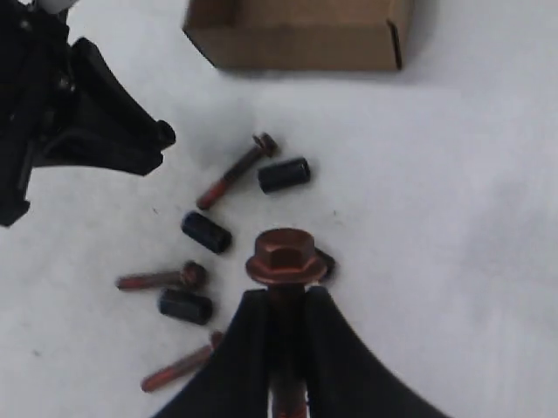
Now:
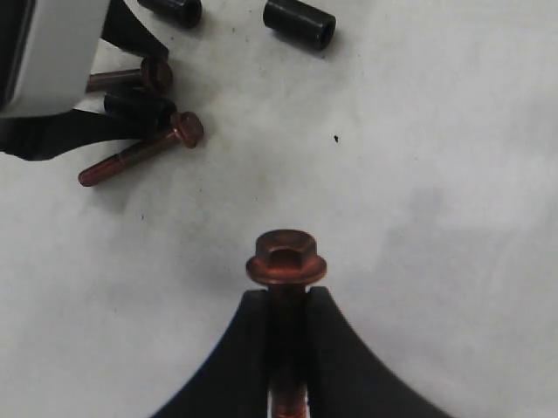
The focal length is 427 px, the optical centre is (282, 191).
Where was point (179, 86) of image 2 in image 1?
[212, 299]
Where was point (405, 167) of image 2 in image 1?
hidden
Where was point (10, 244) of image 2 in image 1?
out of view
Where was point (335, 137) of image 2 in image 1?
hidden
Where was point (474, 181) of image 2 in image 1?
[451, 402]
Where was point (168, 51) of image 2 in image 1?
[203, 270]
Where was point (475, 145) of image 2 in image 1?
[450, 369]
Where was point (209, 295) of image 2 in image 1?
out of view
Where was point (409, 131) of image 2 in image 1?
[396, 352]
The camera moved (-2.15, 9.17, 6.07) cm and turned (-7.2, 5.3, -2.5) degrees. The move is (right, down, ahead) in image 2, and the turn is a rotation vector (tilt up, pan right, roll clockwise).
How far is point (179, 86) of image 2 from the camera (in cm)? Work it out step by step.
Match in image 1: (212, 299)
Lens distortion: small
Without the rotation = (212, 299) rotated by (7.2, -5.3, 2.5) degrees = (169, 241)
Disparity in y = 241 - 86 = 155 px
Pixels from centre = 241 - 191 = 50 px
Depth = (focal length · move down - pixels from centre · move ahead) / disparity = (427 · 9.17 - 50 · 6.07) / 155 = (3915.59 - 303.5) / 155 = 3612.09 / 155 = 23.3 cm
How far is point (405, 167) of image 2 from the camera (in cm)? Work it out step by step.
Match in image 1: hidden, so can't triangulate
Estimated depth ≈ 20.0 cm
